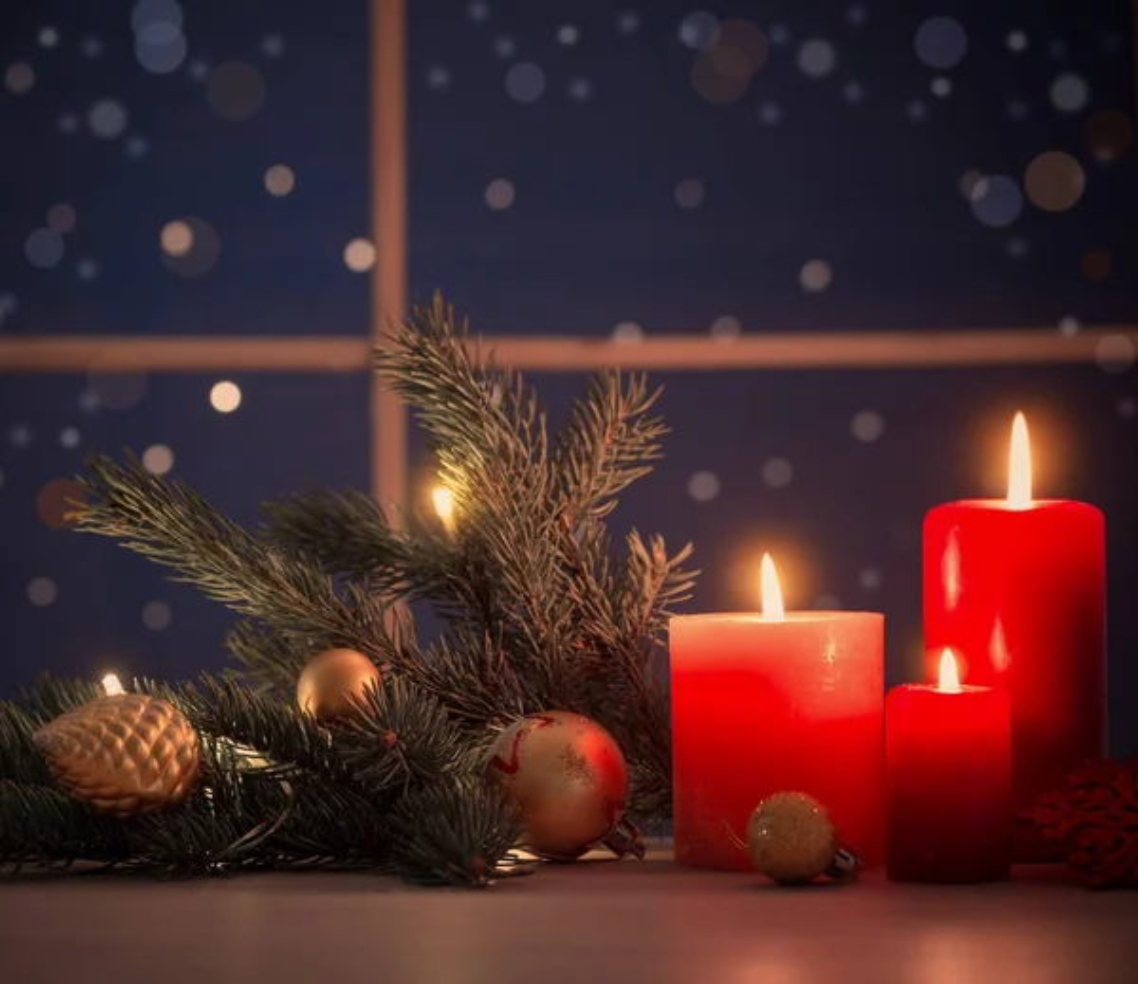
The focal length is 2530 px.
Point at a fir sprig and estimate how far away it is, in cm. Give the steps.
Location: (224, 554)
Edge pixels: (84, 478), (380, 641)
Apparent span = √((380 - 84)² + (641 - 478)²) = 338 px
Real span ≈ 14.3 cm
Distance = focal length × real span / apparent span = 2530 × 14.3 / 338 = 107.0 cm
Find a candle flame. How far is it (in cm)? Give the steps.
Location: (1019, 465)
Edge pixels: (1019, 509), (1021, 414)
Apparent span = √((1021 - 1019)² + (509 - 414)²) = 95 px
Real span ≈ 3.9 cm
Distance = focal length × real span / apparent span = 2530 × 3.9 / 95 = 103.9 cm
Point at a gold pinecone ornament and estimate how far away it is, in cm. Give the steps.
Location: (124, 753)
Edge pixels: (36, 744), (200, 763)
Apparent span = √((200 - 36)² + (763 - 744)²) = 165 px
Real span ≈ 6.4 cm
Distance = focal length × real span / apparent span = 2530 × 6.4 / 165 = 98.1 cm
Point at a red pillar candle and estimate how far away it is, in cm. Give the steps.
Location: (1027, 622)
Edge pixels: (1015, 421), (1057, 854)
Apparent span = √((1057 - 1015)² + (854 - 421)²) = 435 px
Real span ≈ 17.3 cm
Distance = focal length × real span / apparent span = 2530 × 17.3 / 435 = 100.6 cm
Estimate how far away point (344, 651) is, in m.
1.06
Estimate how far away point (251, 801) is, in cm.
101.5
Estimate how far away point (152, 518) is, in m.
1.06
